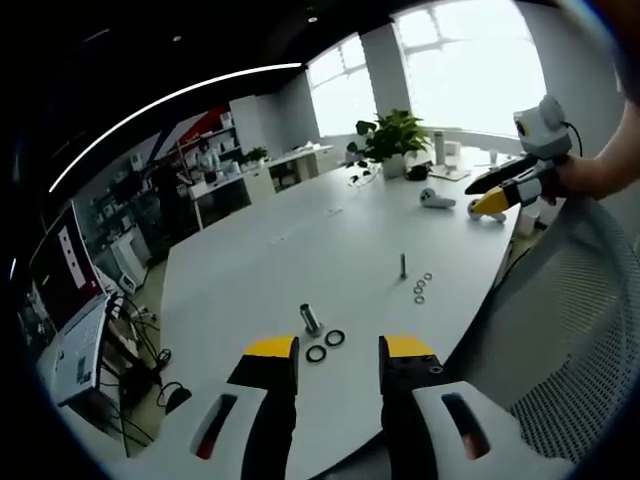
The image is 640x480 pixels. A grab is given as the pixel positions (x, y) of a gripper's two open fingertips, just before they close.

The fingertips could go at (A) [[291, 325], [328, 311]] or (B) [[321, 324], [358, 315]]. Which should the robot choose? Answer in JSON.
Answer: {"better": "A", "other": "misses"}

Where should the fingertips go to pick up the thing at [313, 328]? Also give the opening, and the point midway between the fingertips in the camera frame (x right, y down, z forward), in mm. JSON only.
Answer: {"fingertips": [[293, 322], [327, 314]], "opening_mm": 61, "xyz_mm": [-45, 127, 339]}

